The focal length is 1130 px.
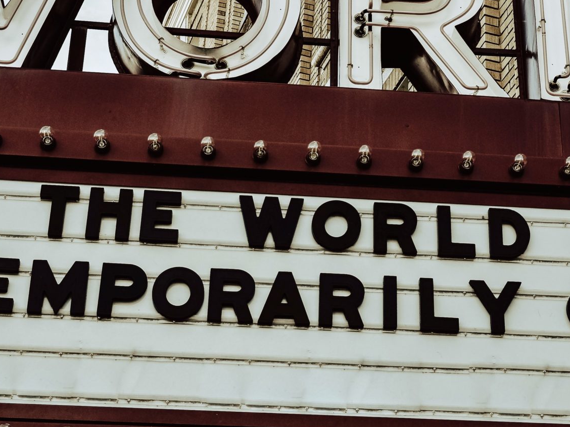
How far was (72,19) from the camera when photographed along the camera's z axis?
5926 millimetres

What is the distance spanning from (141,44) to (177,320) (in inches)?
60.0

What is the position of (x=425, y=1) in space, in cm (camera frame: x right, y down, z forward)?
(74, -112, 596)

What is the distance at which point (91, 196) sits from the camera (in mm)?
4854

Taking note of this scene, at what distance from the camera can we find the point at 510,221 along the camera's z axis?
15.9 feet

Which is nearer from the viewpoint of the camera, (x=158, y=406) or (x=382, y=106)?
(x=158, y=406)

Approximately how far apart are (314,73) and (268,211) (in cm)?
1088

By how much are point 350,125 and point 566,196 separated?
105 centimetres

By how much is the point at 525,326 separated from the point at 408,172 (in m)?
0.85

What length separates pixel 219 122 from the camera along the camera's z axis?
526 cm

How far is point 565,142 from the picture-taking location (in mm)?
5225

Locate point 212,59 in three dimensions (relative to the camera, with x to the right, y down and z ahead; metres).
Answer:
(-0.34, -0.73, 5.44)

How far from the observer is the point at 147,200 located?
485cm

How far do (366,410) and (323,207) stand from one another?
0.93 meters

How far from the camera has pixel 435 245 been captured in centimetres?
479

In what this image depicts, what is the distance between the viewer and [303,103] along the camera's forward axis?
5316mm

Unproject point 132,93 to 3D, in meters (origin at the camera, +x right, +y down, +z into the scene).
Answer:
(-0.70, -0.55, 5.32)

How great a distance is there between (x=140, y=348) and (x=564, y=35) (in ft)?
8.66

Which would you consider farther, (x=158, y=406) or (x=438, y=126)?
(x=438, y=126)

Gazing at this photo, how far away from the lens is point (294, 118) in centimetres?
528
